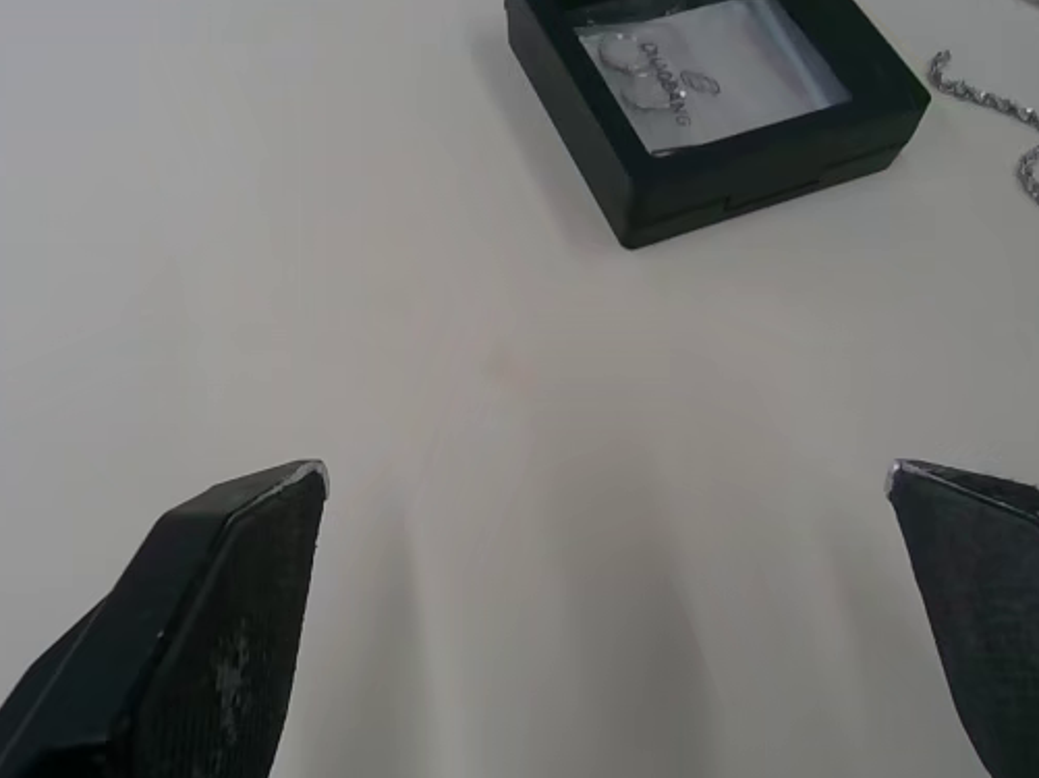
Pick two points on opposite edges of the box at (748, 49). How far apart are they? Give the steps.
Real span ≈ 7.3 cm
Edge pixels: (550, 113), (862, 13)
Span in the image = √((862 − 550)² + (113 − 13)²) = 328 px
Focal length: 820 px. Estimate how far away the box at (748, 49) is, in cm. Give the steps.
Distance = focal length × real span / span in the image = 820 × 7.3 / 328 = 18.2 cm
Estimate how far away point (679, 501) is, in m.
0.149
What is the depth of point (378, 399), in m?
0.155
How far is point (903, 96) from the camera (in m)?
0.170
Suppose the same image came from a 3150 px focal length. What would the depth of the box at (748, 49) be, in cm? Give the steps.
Distance = focal length × real span / span in the image = 3150 × 7.3 / 328 = 70.1 cm
